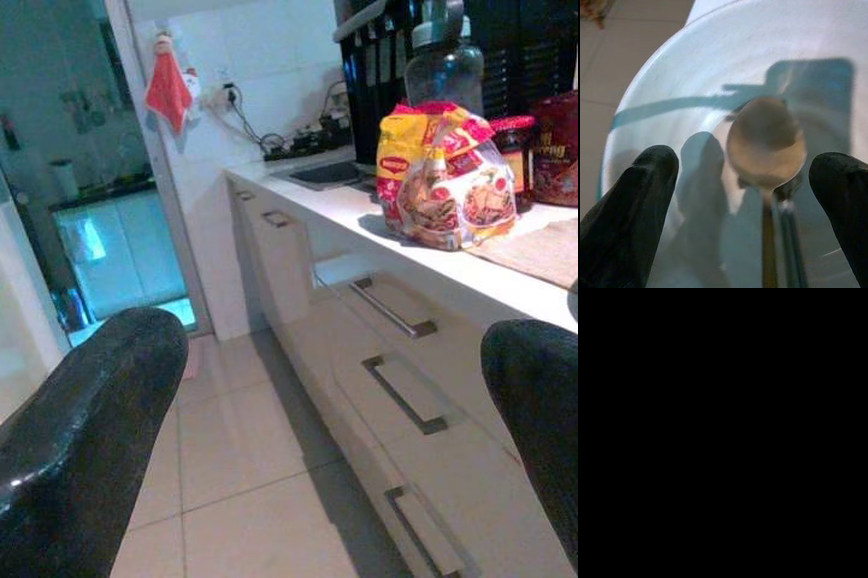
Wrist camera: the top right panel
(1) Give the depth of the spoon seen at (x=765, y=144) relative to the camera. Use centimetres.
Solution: 12.4 centimetres
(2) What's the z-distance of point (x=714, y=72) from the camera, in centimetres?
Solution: 15.2 centimetres
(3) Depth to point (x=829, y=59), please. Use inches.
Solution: 5.5 inches
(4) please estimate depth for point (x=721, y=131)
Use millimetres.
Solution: 157 millimetres
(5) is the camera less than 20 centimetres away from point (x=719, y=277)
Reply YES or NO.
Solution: YES
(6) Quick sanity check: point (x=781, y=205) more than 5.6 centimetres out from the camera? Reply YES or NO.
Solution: YES
